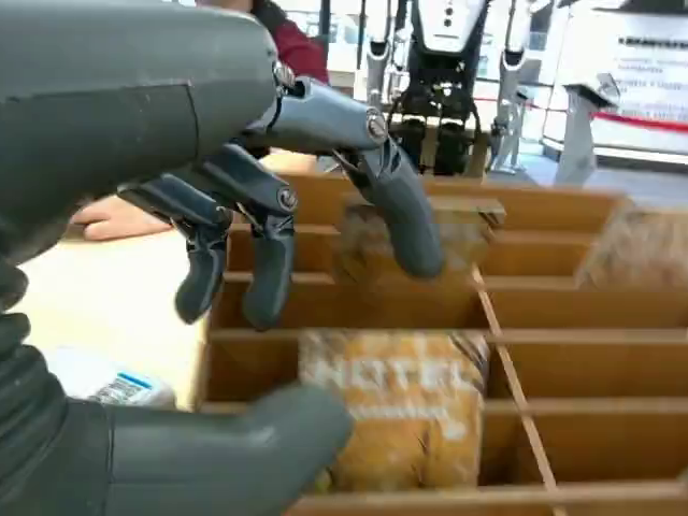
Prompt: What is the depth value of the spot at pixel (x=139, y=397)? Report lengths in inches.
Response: 8.7 inches

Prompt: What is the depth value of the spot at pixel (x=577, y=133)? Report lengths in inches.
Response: 91.5 inches

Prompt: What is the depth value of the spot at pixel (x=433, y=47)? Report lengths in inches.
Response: 60.2 inches

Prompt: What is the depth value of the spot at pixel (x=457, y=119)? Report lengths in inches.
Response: 66.9 inches

